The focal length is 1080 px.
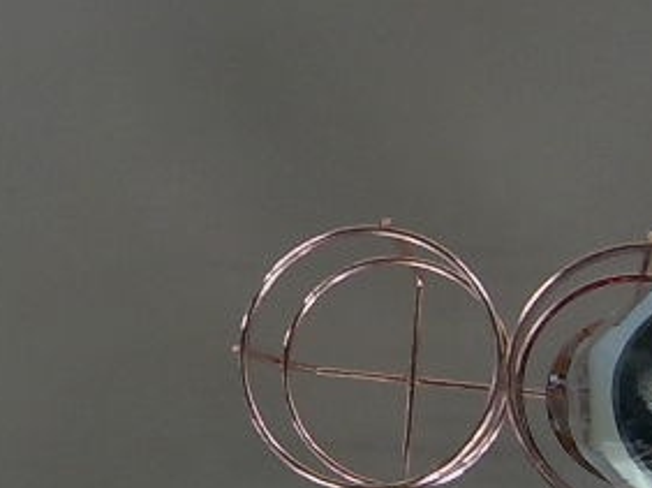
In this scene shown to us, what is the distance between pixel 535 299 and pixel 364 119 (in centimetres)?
12.4

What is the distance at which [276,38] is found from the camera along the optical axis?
0.559m

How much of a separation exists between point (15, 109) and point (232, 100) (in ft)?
0.399

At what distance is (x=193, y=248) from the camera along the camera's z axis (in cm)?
55.6

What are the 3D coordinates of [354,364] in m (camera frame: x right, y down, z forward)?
(0.014, 0.060, 0.542)

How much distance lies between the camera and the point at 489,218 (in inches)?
21.21

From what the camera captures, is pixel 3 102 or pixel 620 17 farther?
pixel 3 102

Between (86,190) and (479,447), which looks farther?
(86,190)

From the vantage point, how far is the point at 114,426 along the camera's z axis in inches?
21.82

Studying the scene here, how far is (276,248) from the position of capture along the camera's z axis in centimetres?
55.0

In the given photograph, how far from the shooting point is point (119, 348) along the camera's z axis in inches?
21.93

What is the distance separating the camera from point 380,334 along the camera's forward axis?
541mm

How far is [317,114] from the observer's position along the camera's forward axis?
0.553m

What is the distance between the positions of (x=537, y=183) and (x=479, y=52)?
0.072 meters

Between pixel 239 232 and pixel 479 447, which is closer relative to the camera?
pixel 479 447

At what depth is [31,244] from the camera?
0.568m

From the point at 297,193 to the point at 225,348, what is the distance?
3.45 inches

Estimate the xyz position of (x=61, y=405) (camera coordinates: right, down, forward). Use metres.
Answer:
(-0.139, 0.085, 0.559)

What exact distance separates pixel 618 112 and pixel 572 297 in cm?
9.4

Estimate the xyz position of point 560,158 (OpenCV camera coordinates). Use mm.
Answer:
(114, -42, 536)

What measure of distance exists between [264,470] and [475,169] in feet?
0.603
